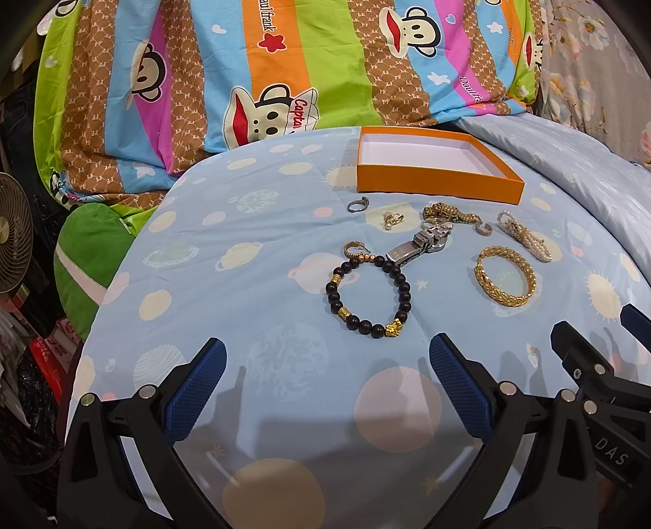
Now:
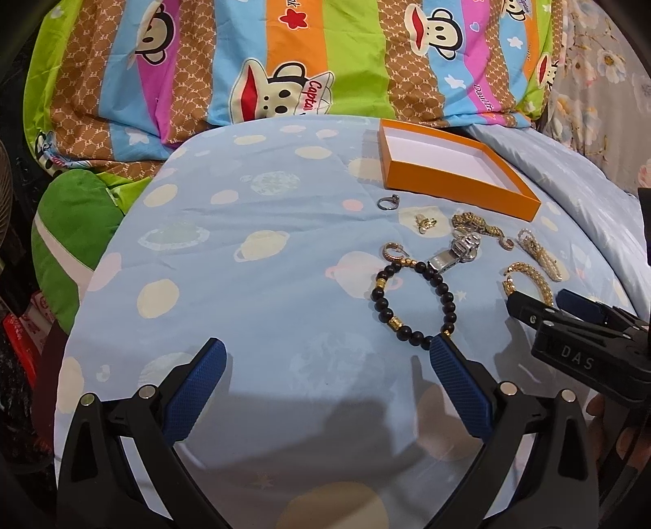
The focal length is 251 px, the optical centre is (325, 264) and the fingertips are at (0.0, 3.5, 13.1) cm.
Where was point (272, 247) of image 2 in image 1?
[246, 256]
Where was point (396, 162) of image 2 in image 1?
[365, 165]
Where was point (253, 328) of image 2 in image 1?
[223, 324]
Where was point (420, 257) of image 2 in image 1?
[380, 252]
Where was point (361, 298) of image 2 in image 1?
[316, 293]
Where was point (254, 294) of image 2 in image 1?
[227, 296]
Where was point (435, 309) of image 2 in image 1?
[390, 299]
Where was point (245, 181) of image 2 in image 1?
[233, 202]
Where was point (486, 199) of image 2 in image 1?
[465, 188]
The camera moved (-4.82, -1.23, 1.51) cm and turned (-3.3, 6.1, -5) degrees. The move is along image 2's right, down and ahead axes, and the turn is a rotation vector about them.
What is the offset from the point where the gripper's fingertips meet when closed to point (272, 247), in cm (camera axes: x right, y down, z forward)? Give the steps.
Match in image 1: (246, 256)
Lens distortion: small
With the camera's turn undone = (246, 256) rotated by (3.3, -6.1, 5) degrees = (217, 232)
Parallax in x = 217 - 272 = -55 px
Pixels from centre = 217 - 325 = -108 px
Depth = (focal length * move right - pixels from centre * move ahead) / parallax = (251 * (-4.82) - (-108) * 1.51) / (-55) = (-1209.82 - (-163.08)) / (-55) = -1046.74 / (-55) = 19.0 cm
Right of the camera = (x - centre x) * depth / focal length = (272 - 325) * 19.0 / 251 = -4.0 cm
Down from the camera = (y - centre y) * depth / focal length = (247 - 264) * 19.0 / 251 = -1.3 cm
From the fingertips = (right, down, depth) - fingertips = (-4.0, -1.3, 19.0) - (0.0, 3.5, 13.1) = (-4.0, -4.8, 5.9) cm
Between the fingers? no
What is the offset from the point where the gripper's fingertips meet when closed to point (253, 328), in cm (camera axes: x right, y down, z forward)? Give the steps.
Match in image 1: (223, 324)
Lens distortion: too large to triangulate
Estimated depth ~ 13.8 cm
Right of the camera ~ -4.2 cm
Down from the camera ~ 3.7 cm
From the fingertips = (right, down, depth) - fingertips = (-4.2, 3.7, 13.8) - (0.0, 3.5, 13.1) = (-4.2, 0.2, 0.7) cm
Between the fingers? maybe
